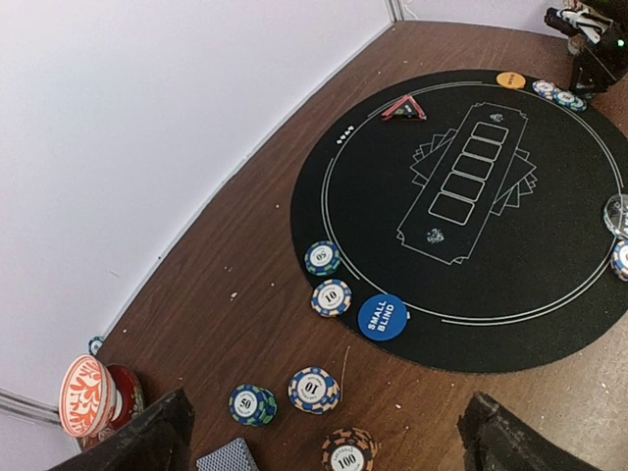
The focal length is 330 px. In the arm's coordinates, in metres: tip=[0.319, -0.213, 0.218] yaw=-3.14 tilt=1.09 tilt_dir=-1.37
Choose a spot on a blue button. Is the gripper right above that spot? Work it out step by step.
Blue button: at (383, 318)
Where the gripper would land: (410, 437)
Gap right in the image ≈ -0.015 m
Gap up in the image ≈ 0.115 m
Image right, in the arm's axes = (cos(yaw), sin(yaw)) = (cos(-3.14), sin(-3.14)) = (-1.000, -0.002)
Image up, in the arm's axes = (-sin(yaw), cos(yaw)) = (0.002, -1.000)
Move = gap right * image right + gap up * image up = -0.015 * (-1.000, -0.002) + 0.115 * (0.002, -1.000) = (0.015, -0.115) m
Target = tip + move = (0.319, -0.213) + (0.015, -0.115) = (0.334, -0.328) m
Length of the move = sqrt(0.015^2 + (-0.115)^2) = 0.116 m
Lined up (within 0.02 m)? 0.116 >= 0.02, so no
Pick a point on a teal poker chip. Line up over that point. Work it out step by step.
Teal poker chip: at (324, 254)
Where the gripper would land: (410, 437)
Gap right in the image ≈ -0.073 m
Gap up in the image ≈ 0.197 m
Image right, in the arm's axes = (cos(yaw), sin(yaw)) = (cos(-3.14), sin(-3.14)) = (-1.000, -0.002)
Image up, in the arm's axes = (-sin(yaw), cos(yaw)) = (0.002, -1.000)
Move = gap right * image right + gap up * image up = -0.073 * (-1.000, -0.002) + 0.197 * (0.002, -1.000) = (0.073, -0.197) m
Target = tip + move = (0.319, -0.213) + (0.073, -0.197) = (0.392, -0.410) m
Length of the move = sqrt(0.073^2 + (-0.197)^2) = 0.210 m
Lined up to begin with (within 0.02 m)? 0.210 >= 0.02, so no
